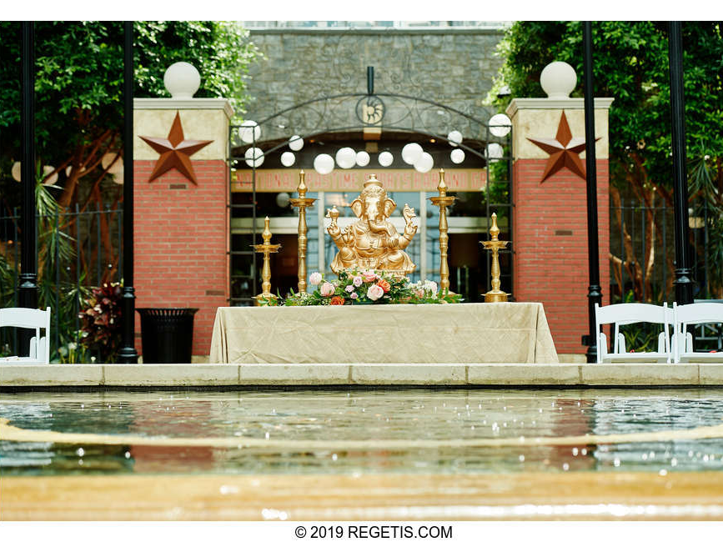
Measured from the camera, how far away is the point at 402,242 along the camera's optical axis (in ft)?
33.5

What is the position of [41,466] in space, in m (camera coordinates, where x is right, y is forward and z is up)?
(-1.23, 3.55, -0.75)

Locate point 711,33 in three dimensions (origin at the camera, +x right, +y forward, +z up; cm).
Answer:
(556, 1452, 377)

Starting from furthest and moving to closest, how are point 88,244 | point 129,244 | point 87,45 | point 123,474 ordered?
point 87,45, point 88,244, point 129,244, point 123,474

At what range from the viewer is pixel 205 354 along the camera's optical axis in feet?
37.4

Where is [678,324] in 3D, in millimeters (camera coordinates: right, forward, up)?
(2817, 8128, -478)

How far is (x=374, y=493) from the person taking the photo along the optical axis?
3000 millimetres

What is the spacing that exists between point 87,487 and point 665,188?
16000mm

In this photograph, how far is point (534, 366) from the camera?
7.61 metres

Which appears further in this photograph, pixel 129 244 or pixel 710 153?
pixel 710 153

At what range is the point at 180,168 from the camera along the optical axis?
37.7 feet

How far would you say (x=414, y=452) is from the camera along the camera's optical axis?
3.86 metres

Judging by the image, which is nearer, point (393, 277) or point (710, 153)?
point (393, 277)

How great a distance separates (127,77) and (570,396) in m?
5.10

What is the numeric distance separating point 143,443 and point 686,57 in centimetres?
1260

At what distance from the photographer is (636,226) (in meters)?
19.9

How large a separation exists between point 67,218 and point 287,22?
22.7ft

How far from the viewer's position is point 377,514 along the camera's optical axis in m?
2.79

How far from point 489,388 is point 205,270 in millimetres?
4999

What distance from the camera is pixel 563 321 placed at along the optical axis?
446 inches

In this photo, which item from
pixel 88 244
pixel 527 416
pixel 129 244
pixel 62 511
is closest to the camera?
pixel 62 511

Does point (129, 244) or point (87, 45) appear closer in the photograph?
point (129, 244)

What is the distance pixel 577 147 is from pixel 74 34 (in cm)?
786
